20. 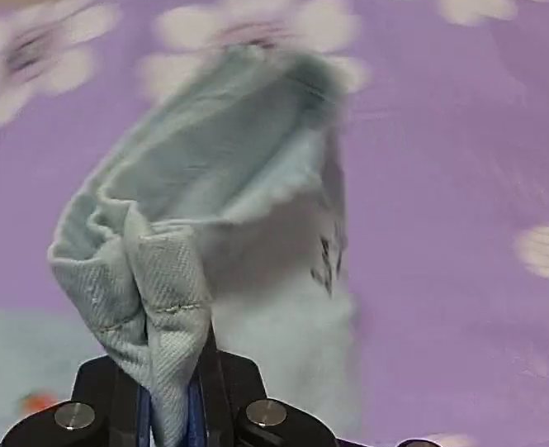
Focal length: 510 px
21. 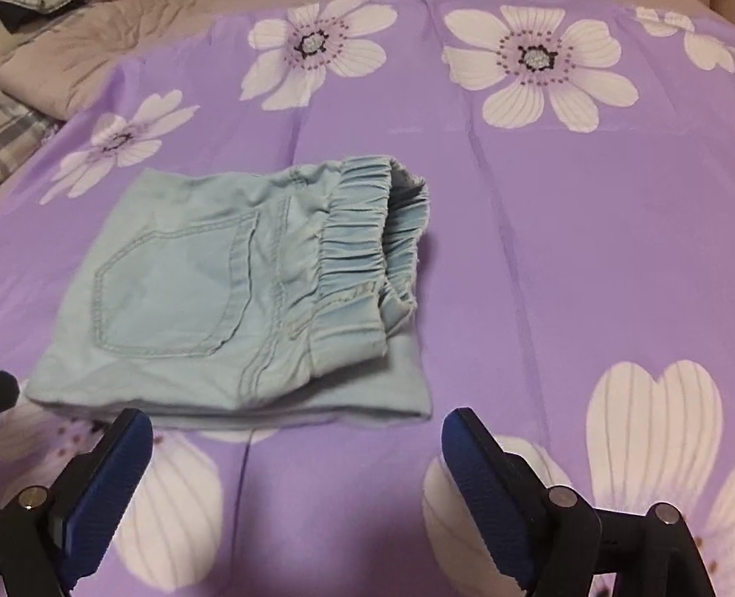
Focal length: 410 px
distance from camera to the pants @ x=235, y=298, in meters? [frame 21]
I'd estimate 0.206 m.

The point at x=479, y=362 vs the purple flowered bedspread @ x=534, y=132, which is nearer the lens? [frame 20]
The point at x=479, y=362, by the look of it.

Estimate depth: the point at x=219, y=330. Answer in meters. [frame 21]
Close to 0.196 m.

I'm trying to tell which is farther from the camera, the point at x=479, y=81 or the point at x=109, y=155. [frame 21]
The point at x=109, y=155, by depth.

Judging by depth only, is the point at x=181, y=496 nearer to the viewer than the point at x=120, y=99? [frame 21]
yes

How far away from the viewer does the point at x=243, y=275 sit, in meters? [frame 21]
Close to 0.213 m.

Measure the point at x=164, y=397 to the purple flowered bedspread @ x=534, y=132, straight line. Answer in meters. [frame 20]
Straight line: 0.381 m.

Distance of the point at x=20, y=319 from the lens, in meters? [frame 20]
It's 0.244 m away.

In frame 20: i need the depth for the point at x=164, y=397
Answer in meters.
The point at x=164, y=397 sits about 0.093 m away.

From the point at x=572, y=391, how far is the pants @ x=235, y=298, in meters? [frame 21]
Roughly 0.174 m.

